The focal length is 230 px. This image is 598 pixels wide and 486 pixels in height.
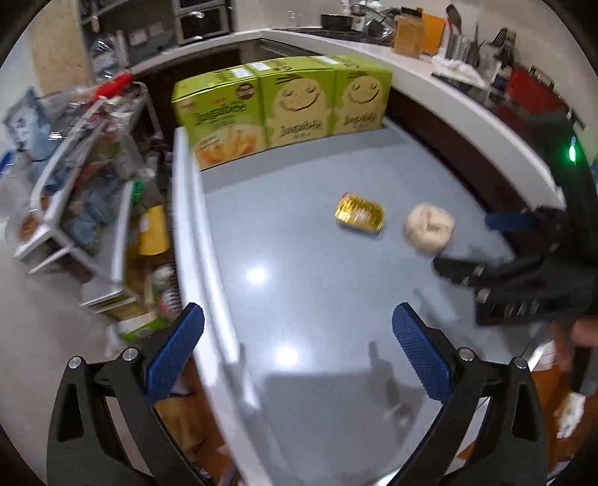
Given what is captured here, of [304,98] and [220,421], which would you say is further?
[304,98]

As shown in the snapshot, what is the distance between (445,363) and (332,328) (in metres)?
0.129

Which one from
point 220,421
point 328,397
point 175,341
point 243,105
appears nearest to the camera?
point 175,341

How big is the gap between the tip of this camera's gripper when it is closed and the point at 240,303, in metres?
0.086

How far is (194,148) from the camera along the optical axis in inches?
10.27

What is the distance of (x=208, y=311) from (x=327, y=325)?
10.3 centimetres

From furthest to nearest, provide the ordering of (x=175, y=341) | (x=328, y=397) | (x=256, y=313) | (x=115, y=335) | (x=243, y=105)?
(x=115, y=335) → (x=243, y=105) → (x=256, y=313) → (x=328, y=397) → (x=175, y=341)

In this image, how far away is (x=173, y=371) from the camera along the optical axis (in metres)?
0.071

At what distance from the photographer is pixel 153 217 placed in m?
0.712

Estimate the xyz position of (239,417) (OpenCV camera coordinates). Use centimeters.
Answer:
(-4.2, 12.6, 12.9)

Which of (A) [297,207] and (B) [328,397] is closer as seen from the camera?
(B) [328,397]

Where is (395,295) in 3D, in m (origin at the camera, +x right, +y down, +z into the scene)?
(0.093, 0.047, 0.197)

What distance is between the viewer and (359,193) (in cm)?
26.7

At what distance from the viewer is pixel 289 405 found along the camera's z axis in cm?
15.0

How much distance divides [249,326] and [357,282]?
10.6cm

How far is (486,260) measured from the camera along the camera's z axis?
211 millimetres

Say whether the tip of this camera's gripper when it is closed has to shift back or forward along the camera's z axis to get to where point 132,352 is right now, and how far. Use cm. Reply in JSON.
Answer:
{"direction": "back", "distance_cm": 6.9}

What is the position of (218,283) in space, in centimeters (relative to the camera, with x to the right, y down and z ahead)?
(-7.5, 3.7, 20.7)

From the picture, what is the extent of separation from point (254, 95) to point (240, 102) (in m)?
0.019

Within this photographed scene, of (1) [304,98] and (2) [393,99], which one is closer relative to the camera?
(1) [304,98]

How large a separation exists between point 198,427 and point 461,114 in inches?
41.50

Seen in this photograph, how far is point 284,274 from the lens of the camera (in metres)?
0.213

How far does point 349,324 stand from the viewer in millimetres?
186

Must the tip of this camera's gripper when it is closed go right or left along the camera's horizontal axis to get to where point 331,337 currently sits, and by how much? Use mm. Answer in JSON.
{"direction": "right", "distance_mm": 29}

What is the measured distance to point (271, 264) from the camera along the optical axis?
21.9 centimetres

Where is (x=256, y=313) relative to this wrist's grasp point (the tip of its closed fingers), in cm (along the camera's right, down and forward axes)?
(-3.5, 2.5, 6.2)

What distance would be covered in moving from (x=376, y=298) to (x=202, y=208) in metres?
0.218
